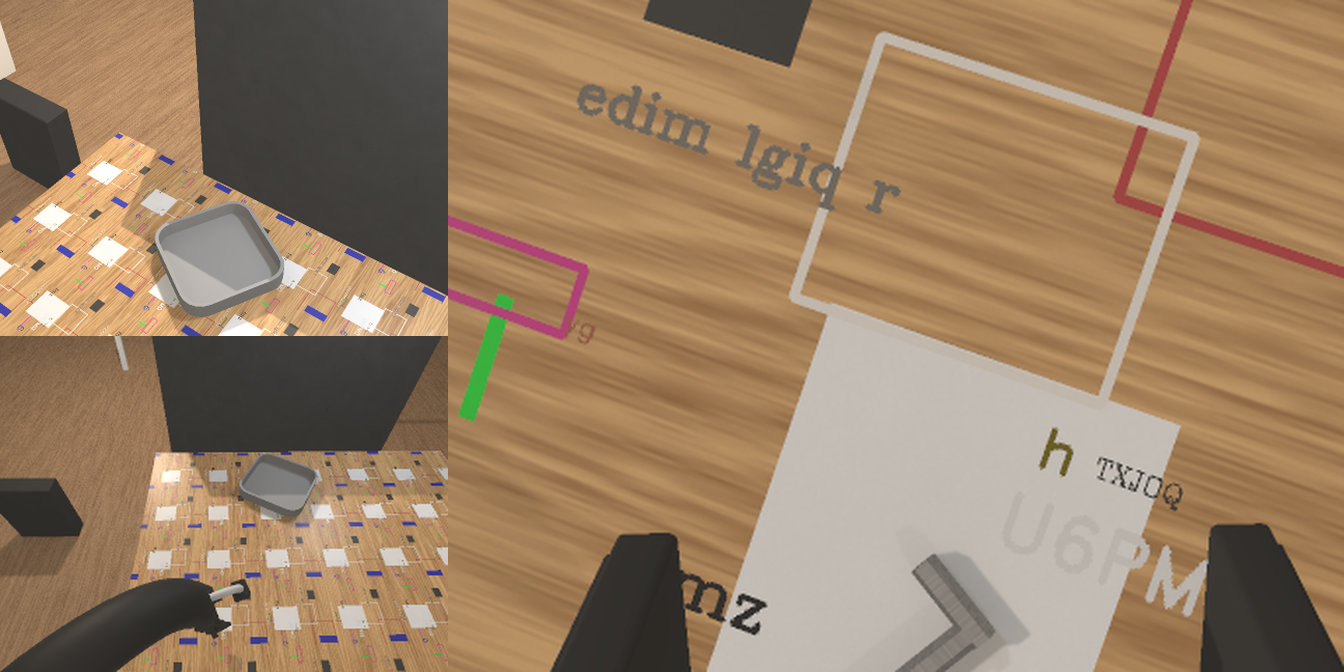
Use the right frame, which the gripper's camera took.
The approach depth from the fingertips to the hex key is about 0.051 m.
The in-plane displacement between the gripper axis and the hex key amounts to 0.000 m left and 0.036 m down.
